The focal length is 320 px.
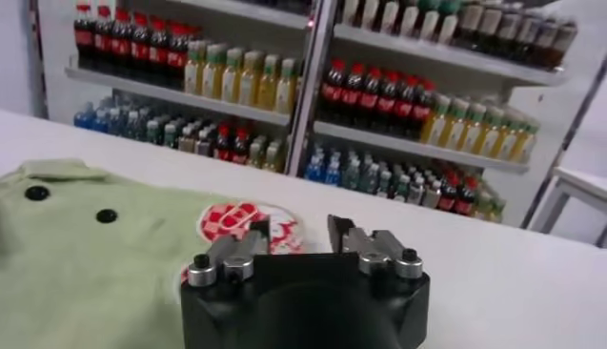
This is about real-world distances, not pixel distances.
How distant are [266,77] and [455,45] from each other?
0.73m

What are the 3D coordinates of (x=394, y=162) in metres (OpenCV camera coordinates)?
(0.437, -0.056, 1.503)

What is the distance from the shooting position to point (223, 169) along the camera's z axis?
0.45 m

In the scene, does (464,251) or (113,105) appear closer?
(464,251)

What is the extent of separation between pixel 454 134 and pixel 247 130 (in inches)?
33.62

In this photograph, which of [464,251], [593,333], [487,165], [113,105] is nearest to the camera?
[593,333]

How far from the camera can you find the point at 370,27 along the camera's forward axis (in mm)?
1184

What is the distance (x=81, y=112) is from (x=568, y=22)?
1.91 meters

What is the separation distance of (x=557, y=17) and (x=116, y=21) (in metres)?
1.63

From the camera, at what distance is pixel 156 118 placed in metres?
1.37

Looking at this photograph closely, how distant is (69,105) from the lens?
1434 millimetres

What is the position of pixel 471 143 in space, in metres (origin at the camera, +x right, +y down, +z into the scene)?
(0.673, -0.124, 1.257)

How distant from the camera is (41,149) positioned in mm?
388

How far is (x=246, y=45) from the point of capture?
1489 mm

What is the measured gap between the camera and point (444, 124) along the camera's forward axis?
1.24 meters

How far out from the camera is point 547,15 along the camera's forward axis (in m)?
1.14

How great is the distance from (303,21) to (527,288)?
43.51 inches

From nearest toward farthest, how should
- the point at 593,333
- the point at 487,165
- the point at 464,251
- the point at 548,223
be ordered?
the point at 593,333
the point at 464,251
the point at 548,223
the point at 487,165

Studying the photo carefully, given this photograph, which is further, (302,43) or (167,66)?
(302,43)

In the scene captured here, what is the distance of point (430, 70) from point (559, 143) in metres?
0.60

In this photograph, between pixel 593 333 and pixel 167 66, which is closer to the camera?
pixel 593 333

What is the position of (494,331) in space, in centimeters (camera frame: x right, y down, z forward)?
(15.6, 12.8, 25.3)

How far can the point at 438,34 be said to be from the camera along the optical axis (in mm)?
1178
